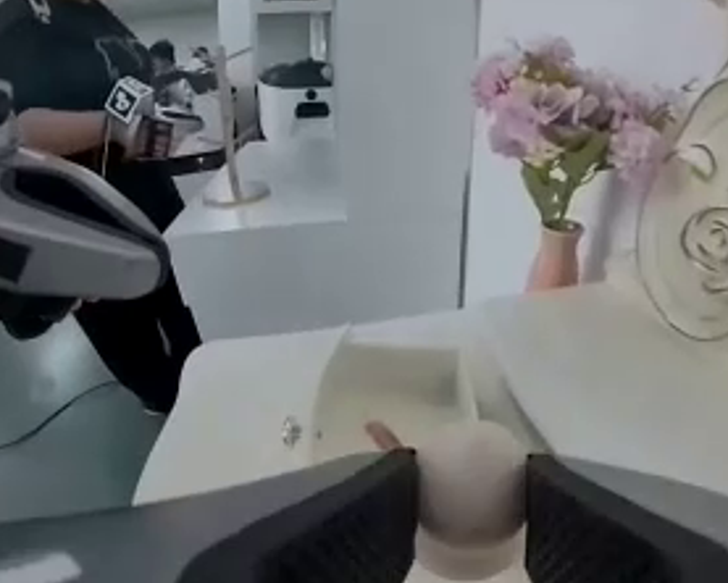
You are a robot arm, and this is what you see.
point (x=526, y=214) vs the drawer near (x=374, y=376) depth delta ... 16.6 cm
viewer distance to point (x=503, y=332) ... 28.6 cm
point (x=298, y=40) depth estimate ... 216.9 cm
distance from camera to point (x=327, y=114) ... 187.0 cm
